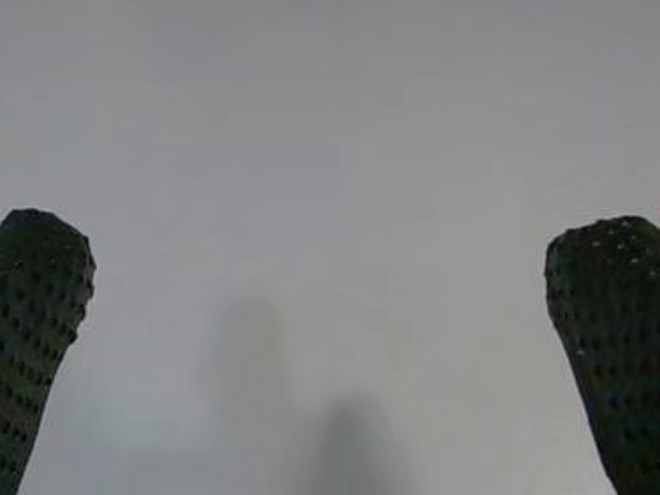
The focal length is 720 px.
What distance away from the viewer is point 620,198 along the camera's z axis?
0.843ft

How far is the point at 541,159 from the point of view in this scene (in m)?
0.277

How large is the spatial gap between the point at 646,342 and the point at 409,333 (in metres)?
0.131

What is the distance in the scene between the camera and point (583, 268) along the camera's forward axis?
95 millimetres

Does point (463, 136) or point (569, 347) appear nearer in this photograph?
point (569, 347)

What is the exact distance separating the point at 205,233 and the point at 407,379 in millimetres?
94

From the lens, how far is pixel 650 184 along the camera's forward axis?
262 millimetres

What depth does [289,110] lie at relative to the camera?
31.7cm

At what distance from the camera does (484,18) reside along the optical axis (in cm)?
38.2

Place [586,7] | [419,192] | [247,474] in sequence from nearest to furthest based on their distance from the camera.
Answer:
[247,474]
[419,192]
[586,7]

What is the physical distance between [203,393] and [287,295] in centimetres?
4.4

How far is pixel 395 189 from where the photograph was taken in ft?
0.877

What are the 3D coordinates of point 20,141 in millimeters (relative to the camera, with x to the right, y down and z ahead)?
(-141, -48, 309)

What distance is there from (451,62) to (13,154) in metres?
0.208

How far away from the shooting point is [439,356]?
8.07 inches

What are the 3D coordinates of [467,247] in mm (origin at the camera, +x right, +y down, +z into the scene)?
(45, -1, 240)

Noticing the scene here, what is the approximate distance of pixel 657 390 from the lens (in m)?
0.081

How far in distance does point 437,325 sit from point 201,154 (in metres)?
0.131

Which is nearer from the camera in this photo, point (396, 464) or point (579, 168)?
point (396, 464)

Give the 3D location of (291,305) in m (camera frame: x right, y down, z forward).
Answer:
(-0.012, 0.018, 0.223)

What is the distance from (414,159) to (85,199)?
0.428 ft

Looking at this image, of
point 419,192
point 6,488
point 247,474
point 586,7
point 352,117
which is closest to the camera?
point 6,488

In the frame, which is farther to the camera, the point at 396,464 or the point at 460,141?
the point at 460,141
